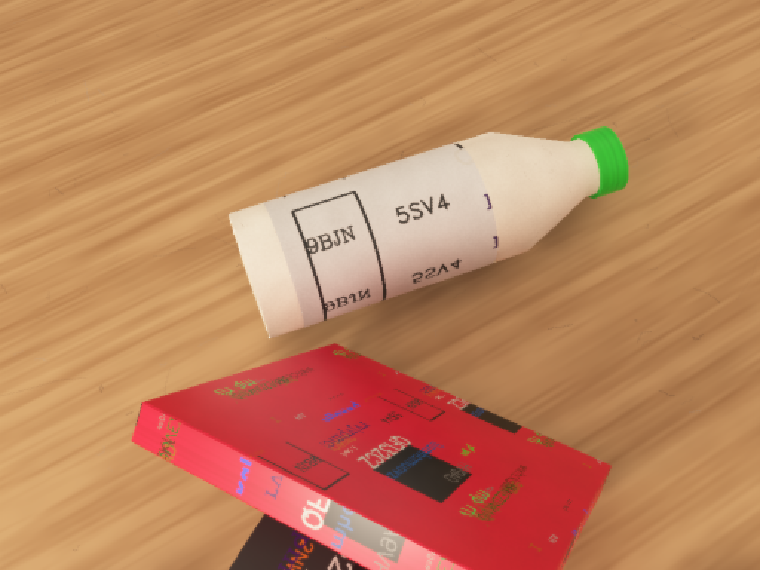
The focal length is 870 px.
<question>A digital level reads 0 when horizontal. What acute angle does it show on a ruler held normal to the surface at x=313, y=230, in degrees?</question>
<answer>71</answer>
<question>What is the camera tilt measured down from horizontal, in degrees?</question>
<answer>53</answer>
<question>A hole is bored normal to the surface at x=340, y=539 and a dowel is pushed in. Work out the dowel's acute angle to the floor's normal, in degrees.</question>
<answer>44</answer>
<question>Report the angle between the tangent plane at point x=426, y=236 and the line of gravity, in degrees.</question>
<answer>36</answer>
